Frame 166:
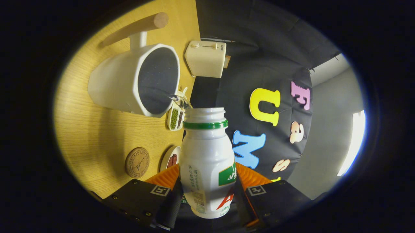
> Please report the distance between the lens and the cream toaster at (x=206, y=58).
32.6 centimetres.
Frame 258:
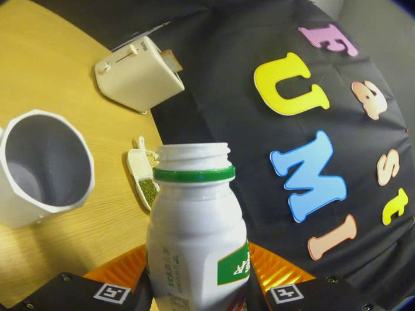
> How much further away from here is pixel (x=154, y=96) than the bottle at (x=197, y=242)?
40.0 centimetres.
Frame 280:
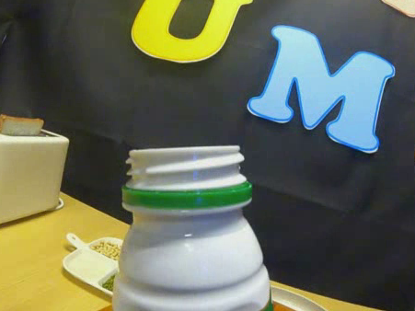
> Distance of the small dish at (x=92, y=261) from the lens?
37.0 centimetres.
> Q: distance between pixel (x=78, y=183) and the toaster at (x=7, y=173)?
33.5 centimetres.
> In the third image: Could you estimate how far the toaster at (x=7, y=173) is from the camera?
40.2 centimetres.
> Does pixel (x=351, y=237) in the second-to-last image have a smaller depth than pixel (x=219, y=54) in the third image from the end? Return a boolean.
False
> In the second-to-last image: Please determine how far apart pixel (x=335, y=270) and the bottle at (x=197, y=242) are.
99.3 centimetres.
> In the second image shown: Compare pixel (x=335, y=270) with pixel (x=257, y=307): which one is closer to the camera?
Pixel (x=257, y=307).
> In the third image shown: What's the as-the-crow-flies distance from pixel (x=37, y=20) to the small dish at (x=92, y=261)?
86.6 centimetres.
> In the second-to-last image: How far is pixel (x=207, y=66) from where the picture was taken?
69.4 centimetres.
